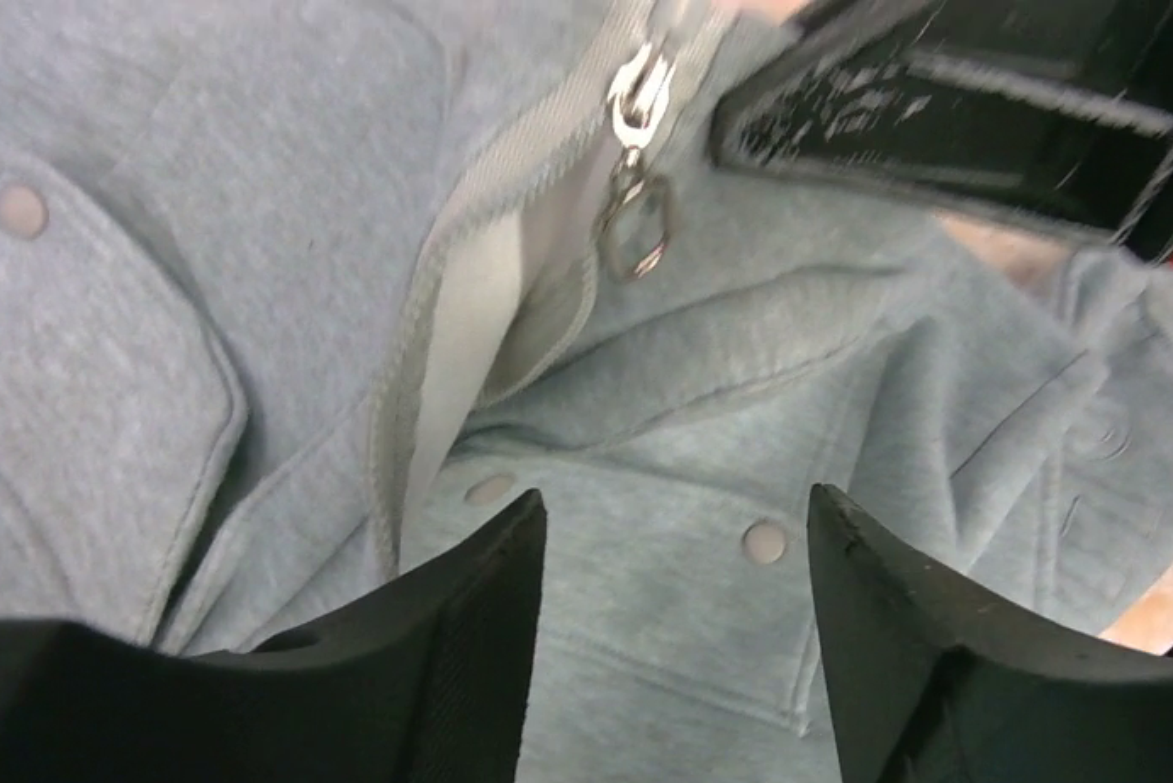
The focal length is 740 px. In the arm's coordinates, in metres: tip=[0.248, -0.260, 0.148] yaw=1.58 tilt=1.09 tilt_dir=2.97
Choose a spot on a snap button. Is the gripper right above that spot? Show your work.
Snap button: at (22, 213)
Going straight down, the gripper lands at: (577, 521)
Error right in the picture ≈ -0.165 m
Error up in the picture ≈ 0.084 m
Picture right, in the arm's axes = (cos(yaw), sin(yaw)) = (cos(1.58), sin(1.58)) = (-0.009, 1.000)
Picture up, in the arm's axes = (-sin(yaw), cos(yaw)) = (-1.000, -0.009)
Move = error right × picture right + error up × picture up = -0.165 × (-0.009, 1.000) + 0.084 × (-1.000, -0.009) = (-0.083, -0.166) m
New position = tip + move = (0.248, -0.260) + (-0.083, -0.166) = (0.165, -0.426) m
Distance to move = √((-0.083)² + (-0.166)²) = 0.186 m
Lined up (within 0.02 m)? 0.186 ≥ 0.02, so no
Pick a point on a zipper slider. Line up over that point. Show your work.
Zipper slider: at (637, 101)
Going straight down, the gripper lands at: (577, 521)
Error right in the picture ≈ -0.020 m, ignoring height (the point only appears right of the landing spot because of the viewpoint)
Error up in the picture ≈ 0.063 m
Picture right, in the arm's axes = (cos(yaw), sin(yaw)) = (cos(1.58), sin(1.58)) = (-0.009, 1.000)
Picture up, in the arm's axes = (-sin(yaw), cos(yaw)) = (-1.000, -0.009)
Move = error right × picture right + error up × picture up = -0.020 × (-0.009, 1.000) + 0.063 × (-1.000, -0.009) = (-0.063, -0.021) m
New position = tip + move = (0.248, -0.260) + (-0.063, -0.021) = (0.185, -0.281) m
Distance to move = √((-0.063)² + (-0.021)²) = 0.066 m
Lined up to begin with (within 0.02 m)? 0.066 ≥ 0.02, so no
